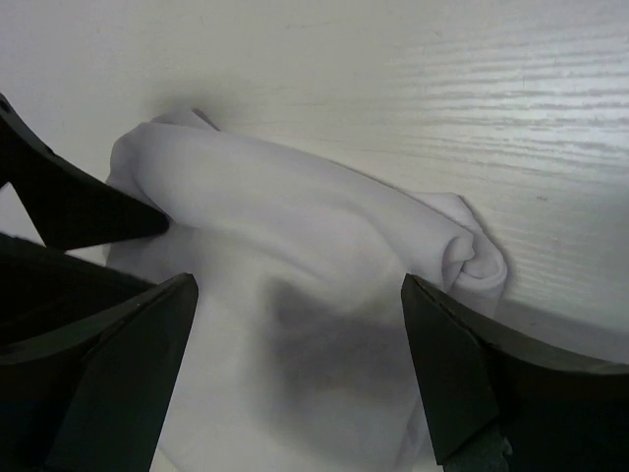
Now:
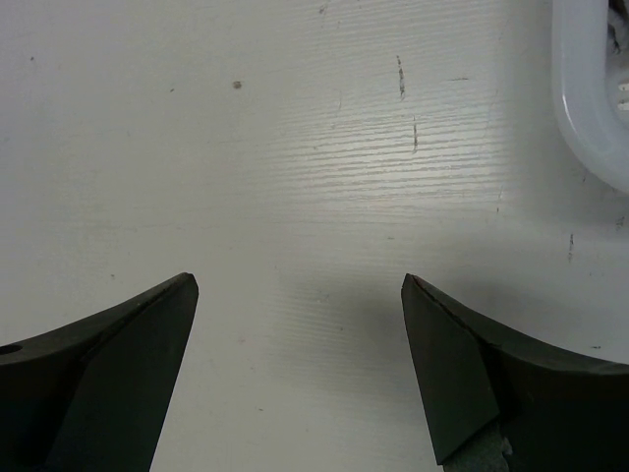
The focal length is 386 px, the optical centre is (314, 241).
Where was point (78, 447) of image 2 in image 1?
on the gripper
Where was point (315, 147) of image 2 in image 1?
[439, 32]
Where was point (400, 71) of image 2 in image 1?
out of view
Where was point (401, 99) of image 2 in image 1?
out of view
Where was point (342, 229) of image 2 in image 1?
[458, 171]
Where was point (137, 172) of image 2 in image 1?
[206, 70]
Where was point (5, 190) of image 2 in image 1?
[96, 89]
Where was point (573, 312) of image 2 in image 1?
out of view
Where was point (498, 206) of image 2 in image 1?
out of view
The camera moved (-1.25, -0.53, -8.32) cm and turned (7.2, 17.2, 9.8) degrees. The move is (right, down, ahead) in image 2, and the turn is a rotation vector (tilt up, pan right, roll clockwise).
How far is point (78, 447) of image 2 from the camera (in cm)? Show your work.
In image 1: it moves with the camera, so can't triangulate
Estimated depth: about 7.8 cm
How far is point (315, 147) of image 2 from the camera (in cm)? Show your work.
In image 1: (439, 32)
Lens distortion: small
Corrected for the turn = (439, 32) rotated by (-7.2, -17.2, -9.8) degrees = (286, 90)
Disparity in y = 90 - 147 = -57 px
Pixels from centre = 90 - 241 = -151 px
Depth = (focal length * move down - pixels from centre * move ahead) / disparity = (386 * (-0.53) - (-151) * (-8.32)) / (-57) = (-204.58 - 1256.32) / (-57) = -1460.9 / (-57) = 25.6 cm
